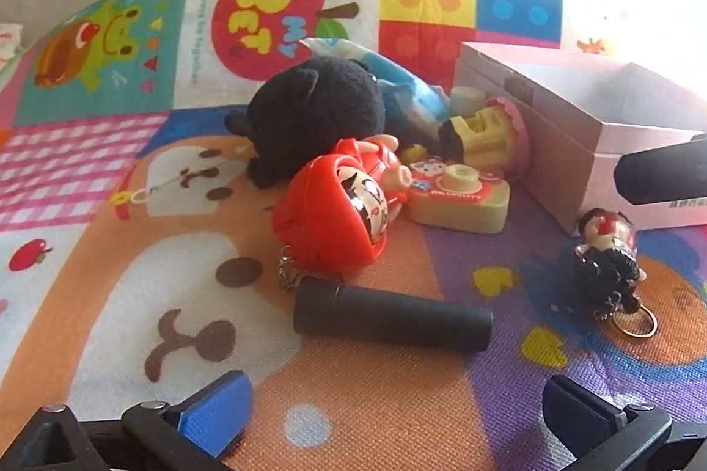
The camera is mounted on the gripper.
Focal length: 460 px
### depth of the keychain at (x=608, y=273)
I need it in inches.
Roughly 7.2 in.

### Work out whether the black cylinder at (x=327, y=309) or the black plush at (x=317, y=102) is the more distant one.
The black plush.

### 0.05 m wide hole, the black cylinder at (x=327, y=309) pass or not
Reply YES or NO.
YES.

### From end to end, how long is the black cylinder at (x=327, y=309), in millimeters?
Roughly 73 mm.

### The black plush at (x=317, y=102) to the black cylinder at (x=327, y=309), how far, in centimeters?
Roughly 12.2 cm.

